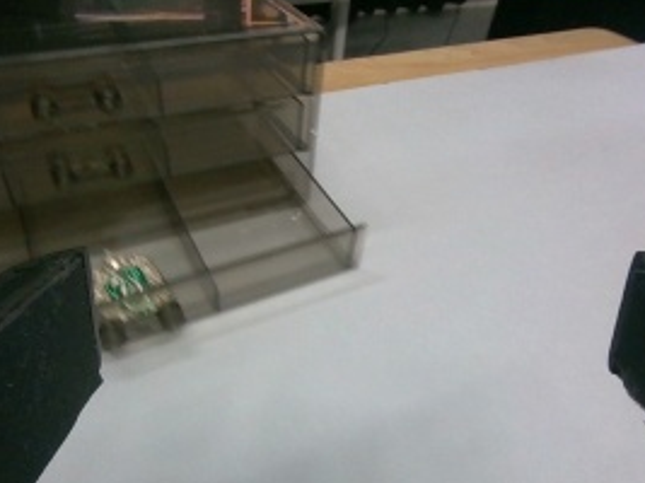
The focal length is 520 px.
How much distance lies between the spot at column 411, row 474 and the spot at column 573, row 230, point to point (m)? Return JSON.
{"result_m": 0.195}
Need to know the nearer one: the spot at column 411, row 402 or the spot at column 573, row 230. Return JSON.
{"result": "spot at column 411, row 402"}
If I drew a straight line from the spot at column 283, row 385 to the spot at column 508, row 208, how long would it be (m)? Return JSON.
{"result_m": 0.191}
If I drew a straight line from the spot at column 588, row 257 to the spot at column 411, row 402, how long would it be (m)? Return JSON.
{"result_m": 0.152}
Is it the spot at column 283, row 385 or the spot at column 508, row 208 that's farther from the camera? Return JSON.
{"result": "spot at column 508, row 208"}
